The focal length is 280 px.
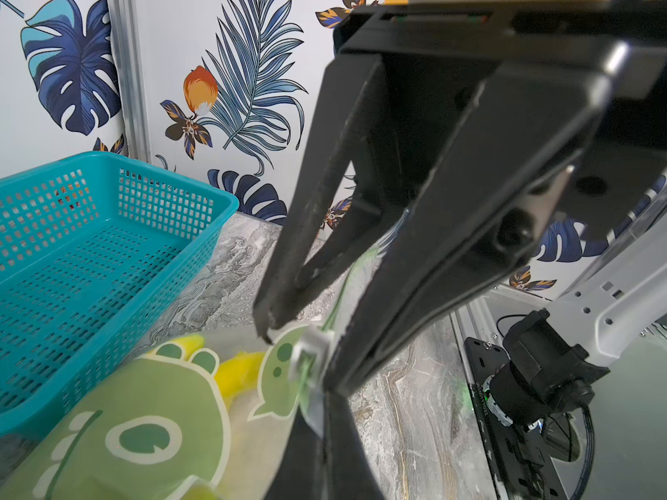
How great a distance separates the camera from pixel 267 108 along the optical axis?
54.9cm

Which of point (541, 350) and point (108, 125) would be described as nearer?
point (541, 350)

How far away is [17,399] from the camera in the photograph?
26.7 centimetres

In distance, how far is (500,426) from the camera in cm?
38.5

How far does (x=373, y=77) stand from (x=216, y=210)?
1.374ft

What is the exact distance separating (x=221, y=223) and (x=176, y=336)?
0.492 ft

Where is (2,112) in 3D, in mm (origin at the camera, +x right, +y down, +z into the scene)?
(-481, -186, 383)

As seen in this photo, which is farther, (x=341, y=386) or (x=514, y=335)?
(x=514, y=335)

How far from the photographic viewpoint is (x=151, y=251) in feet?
1.481

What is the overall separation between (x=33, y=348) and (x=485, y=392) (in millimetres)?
561

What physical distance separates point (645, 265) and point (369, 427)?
12.30 inches

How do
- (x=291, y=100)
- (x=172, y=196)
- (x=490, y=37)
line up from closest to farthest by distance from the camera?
(x=490, y=37) < (x=172, y=196) < (x=291, y=100)

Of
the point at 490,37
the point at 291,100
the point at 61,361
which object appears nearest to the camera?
the point at 490,37

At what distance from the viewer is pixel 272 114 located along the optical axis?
1.816 ft

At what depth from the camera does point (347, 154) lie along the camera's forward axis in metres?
0.085

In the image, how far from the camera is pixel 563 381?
0.317 meters

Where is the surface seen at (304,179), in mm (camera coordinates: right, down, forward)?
(-9, -20, 83)

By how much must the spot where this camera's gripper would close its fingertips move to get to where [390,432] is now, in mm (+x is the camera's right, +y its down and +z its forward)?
(70, 159, 250)

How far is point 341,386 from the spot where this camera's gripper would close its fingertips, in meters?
0.021

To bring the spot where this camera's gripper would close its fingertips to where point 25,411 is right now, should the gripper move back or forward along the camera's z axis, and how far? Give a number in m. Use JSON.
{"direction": "forward", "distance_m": 0.086}

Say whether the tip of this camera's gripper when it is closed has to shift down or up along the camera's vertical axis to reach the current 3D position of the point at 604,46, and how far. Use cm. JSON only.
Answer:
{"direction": "up", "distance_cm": 8.6}

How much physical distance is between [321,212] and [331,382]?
46mm

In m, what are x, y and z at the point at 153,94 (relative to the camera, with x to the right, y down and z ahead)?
(-0.381, -0.308, 0.568)

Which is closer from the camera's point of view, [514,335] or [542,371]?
[542,371]

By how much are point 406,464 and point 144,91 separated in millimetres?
761

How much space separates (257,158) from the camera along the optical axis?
0.608 meters

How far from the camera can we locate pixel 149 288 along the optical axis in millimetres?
280
